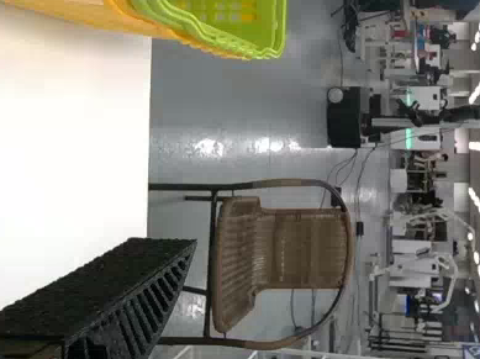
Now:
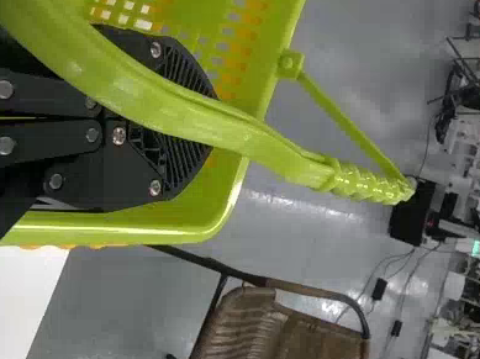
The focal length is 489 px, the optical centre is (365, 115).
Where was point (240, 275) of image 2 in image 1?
[228, 187]
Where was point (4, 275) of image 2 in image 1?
[119, 149]
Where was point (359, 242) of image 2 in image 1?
[307, 157]
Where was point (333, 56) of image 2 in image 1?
out of view
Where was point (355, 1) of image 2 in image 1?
out of view
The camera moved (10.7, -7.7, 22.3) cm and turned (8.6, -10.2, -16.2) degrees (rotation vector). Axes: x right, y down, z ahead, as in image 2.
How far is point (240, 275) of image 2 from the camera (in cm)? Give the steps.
In image 1: (228, 187)
Lens distortion: small
Without the rotation = (228, 187) rotated by (-8.6, 10.2, 16.2) degrees = (290, 230)
Parallax in x = 290 - 240 = 50 px
Pixels from centre = 290 - 365 = -75 px
Depth = (focal length * move right - pixels from centre * move ahead) / parallax = (489 * 10.7 - (-75) * 22.3) / 50 = (5232.3 - (-1672.5)) / 50 = 6904.8 / 50 = 138.1 cm
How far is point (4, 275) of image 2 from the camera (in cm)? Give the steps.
In image 1: (119, 149)
Lens distortion: too large to triangulate
Depth ≈ 42.6 cm
